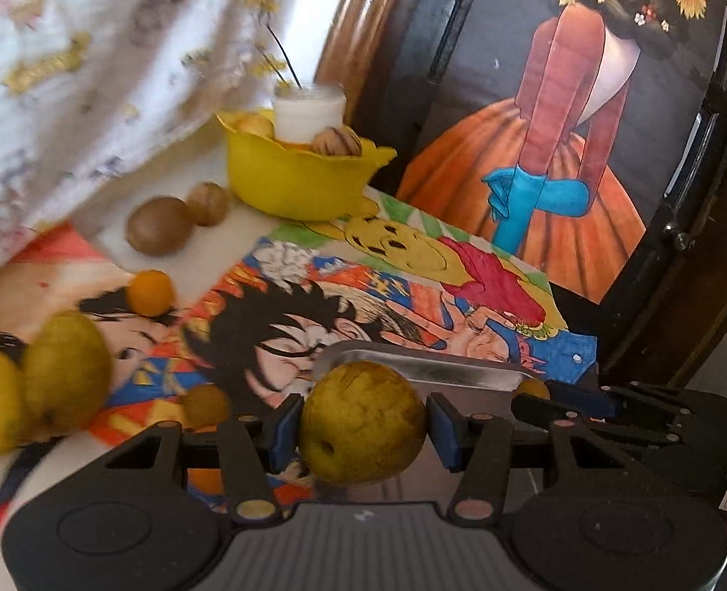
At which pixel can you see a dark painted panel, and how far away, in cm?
(562, 139), 65.1 cm

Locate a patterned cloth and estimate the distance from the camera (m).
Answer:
(86, 88), 0.174 m

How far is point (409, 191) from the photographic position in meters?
0.774

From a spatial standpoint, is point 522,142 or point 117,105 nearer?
point 117,105

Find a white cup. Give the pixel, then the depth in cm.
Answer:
(308, 113), 35.2 cm

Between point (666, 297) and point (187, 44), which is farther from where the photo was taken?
point (666, 297)

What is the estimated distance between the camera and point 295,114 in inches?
13.91

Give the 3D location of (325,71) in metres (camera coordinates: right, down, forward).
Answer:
(-0.055, -0.331, 0.478)

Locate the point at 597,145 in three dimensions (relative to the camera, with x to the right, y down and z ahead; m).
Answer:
(0.500, -0.328, 0.640)

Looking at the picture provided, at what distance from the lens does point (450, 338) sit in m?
0.321

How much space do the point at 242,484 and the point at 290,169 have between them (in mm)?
332

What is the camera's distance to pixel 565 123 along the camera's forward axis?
2.080ft

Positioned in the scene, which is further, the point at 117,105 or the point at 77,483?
the point at 117,105

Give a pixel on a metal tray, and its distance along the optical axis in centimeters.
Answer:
(462, 372), 27.7 centimeters

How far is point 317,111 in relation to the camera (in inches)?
13.89

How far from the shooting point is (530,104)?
2.065ft

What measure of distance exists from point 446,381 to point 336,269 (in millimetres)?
146

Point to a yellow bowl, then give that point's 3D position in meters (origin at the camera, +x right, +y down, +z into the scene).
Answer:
[301, 178], at (-0.062, -0.118, 0.360)

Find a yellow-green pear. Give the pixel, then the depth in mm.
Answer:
[361,422], 120 mm

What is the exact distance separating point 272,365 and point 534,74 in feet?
2.395

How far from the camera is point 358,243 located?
432 millimetres

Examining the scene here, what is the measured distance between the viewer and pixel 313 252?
358 millimetres
